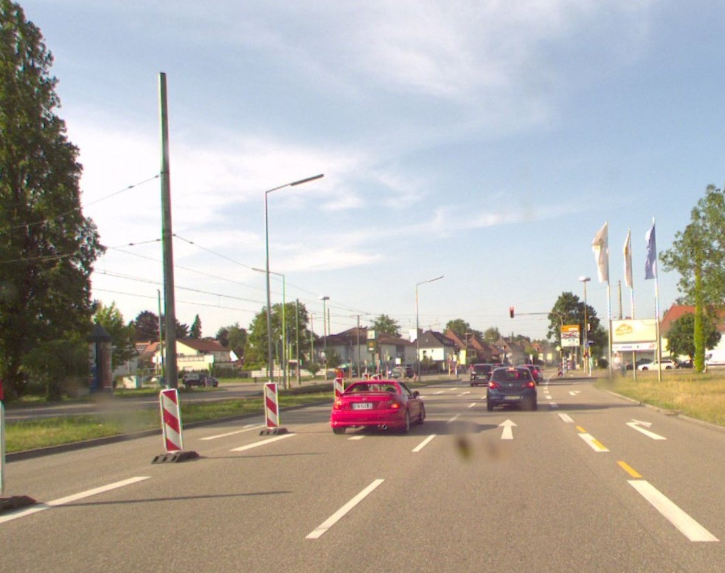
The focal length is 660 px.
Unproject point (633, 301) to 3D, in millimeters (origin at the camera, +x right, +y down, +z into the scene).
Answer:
(19712, 965, 45041)

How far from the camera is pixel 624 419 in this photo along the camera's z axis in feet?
54.8

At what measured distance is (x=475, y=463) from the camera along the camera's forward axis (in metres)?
9.67

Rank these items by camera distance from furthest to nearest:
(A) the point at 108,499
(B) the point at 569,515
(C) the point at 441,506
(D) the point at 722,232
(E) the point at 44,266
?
(E) the point at 44,266 > (D) the point at 722,232 > (A) the point at 108,499 > (C) the point at 441,506 > (B) the point at 569,515

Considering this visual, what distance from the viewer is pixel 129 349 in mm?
85307

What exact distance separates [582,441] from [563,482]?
450 cm

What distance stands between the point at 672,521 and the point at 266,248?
74.9 feet

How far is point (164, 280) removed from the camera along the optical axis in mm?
21990

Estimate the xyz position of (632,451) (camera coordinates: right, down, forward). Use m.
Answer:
(4.62, 2.76, 10.38)

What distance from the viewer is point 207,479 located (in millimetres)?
9176

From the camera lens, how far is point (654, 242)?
4223 centimetres

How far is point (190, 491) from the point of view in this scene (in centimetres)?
835

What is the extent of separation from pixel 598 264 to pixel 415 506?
39992 mm

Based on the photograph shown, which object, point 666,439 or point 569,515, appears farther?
point 666,439

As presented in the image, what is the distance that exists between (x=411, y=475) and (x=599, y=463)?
291 cm

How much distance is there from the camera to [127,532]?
632 cm

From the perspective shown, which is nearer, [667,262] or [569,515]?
[569,515]

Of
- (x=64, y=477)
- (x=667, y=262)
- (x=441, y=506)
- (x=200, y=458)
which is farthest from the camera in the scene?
(x=667, y=262)

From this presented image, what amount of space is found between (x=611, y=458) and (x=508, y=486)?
9.38ft

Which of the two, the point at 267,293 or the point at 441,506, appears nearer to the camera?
the point at 441,506

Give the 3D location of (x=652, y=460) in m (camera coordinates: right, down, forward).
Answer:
(4.53, 2.65, 9.42)

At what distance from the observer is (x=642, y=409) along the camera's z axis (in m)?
20.3

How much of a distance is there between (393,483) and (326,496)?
1.02m
